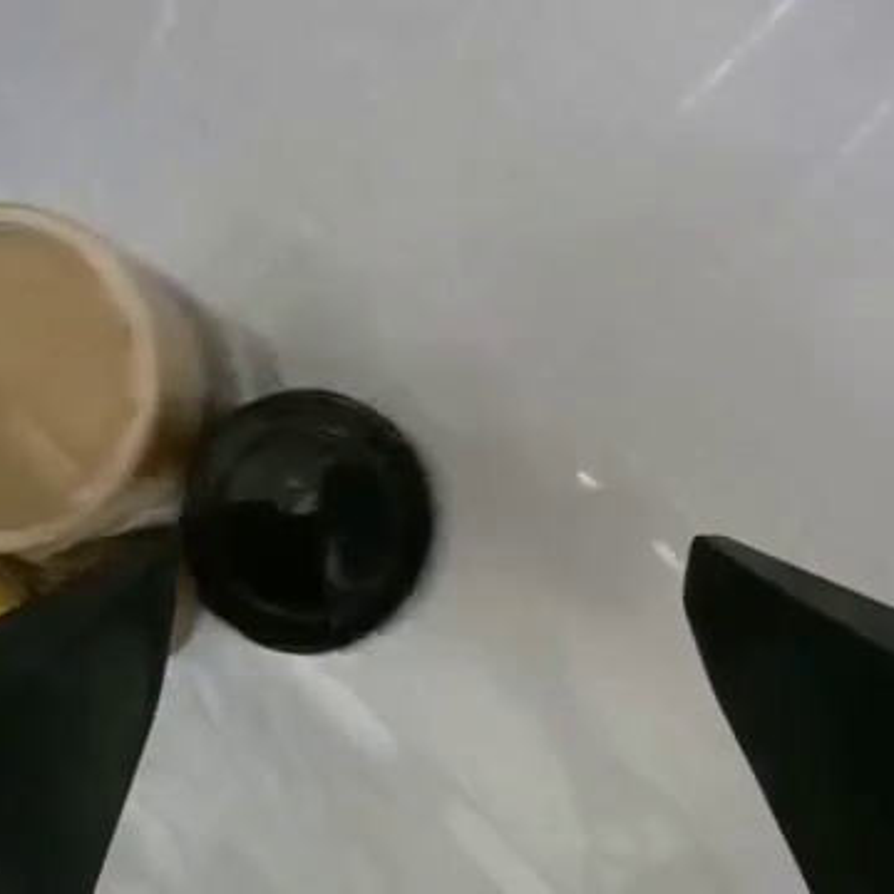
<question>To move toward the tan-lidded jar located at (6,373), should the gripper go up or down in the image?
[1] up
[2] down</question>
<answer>1</answer>
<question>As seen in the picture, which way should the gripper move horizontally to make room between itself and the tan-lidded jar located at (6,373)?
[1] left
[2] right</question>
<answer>2</answer>
